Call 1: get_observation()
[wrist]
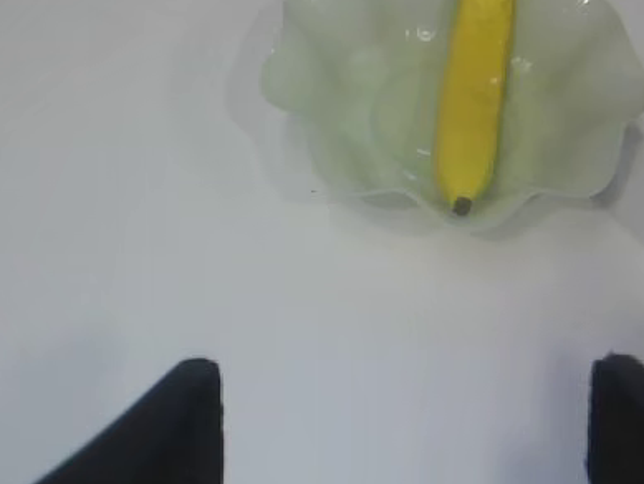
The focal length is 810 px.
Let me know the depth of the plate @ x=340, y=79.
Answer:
501 mm
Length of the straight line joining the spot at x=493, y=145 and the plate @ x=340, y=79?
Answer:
112 mm
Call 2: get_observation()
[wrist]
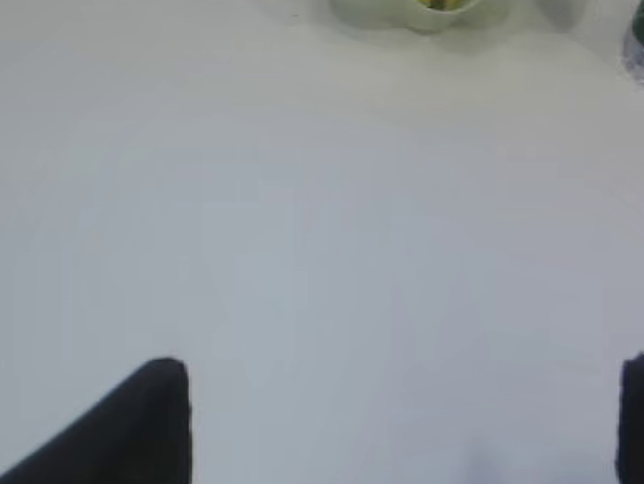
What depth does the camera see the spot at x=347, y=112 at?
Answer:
462 mm
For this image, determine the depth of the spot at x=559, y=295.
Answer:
395 mm
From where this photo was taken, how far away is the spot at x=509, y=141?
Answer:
453 mm
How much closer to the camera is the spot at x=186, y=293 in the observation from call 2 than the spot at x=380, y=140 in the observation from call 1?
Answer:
102 mm
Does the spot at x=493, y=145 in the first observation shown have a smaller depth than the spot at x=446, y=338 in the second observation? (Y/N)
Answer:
N
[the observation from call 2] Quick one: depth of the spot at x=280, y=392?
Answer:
363 mm
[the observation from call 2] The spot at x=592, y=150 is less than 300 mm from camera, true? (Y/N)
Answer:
N
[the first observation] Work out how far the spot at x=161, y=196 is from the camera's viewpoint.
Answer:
477 mm
